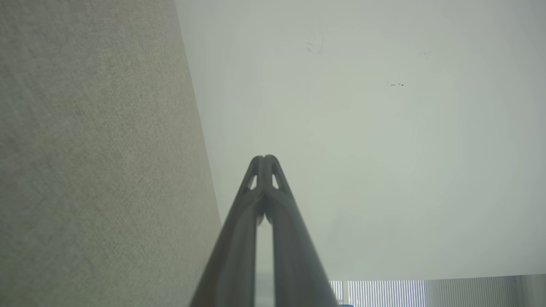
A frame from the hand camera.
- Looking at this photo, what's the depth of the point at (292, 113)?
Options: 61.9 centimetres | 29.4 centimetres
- 61.9 centimetres
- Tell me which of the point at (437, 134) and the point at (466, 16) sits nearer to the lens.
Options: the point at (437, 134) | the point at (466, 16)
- the point at (466, 16)
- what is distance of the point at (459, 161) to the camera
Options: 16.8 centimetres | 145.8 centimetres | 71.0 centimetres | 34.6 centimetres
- 71.0 centimetres
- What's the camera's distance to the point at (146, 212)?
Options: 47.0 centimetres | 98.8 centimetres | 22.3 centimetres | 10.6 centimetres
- 22.3 centimetres
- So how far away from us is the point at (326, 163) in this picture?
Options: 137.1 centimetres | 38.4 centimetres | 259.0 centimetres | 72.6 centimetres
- 72.6 centimetres
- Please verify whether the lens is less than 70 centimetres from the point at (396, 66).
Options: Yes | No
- Yes
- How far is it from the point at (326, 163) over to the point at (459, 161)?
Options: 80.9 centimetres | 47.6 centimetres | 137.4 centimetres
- 47.6 centimetres
